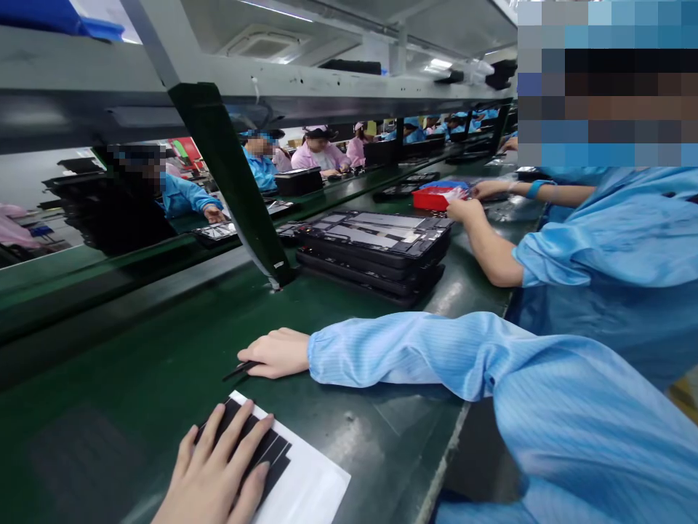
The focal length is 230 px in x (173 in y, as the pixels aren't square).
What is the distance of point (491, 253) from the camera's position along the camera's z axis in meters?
0.419

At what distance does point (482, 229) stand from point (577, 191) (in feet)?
1.390

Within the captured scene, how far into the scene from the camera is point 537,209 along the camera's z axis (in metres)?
0.751

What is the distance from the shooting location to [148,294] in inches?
19.03

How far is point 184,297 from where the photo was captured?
0.466 metres

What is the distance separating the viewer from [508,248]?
39.8 cm

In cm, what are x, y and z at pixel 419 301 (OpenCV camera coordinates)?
(11.4, 8.6, 39.3)

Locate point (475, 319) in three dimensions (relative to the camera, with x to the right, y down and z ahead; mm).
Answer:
(140, 86, 273)

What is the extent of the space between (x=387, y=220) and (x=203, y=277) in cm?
48.0

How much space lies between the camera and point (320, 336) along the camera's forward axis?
0.283 m

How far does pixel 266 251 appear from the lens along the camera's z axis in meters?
0.395

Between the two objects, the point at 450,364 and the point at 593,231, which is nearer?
the point at 450,364

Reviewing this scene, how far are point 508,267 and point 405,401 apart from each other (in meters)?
0.301

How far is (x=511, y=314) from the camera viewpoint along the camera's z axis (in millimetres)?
562

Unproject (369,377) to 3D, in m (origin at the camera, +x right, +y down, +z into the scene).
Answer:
(0.020, 0.161, 0.241)

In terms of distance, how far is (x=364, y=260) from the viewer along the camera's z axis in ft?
1.192

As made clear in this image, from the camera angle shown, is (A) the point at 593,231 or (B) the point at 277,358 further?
(A) the point at 593,231

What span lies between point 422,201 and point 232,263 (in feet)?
2.194

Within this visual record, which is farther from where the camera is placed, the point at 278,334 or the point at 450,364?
the point at 278,334

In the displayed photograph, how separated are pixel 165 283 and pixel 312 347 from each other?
501 mm

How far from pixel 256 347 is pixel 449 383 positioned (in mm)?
223
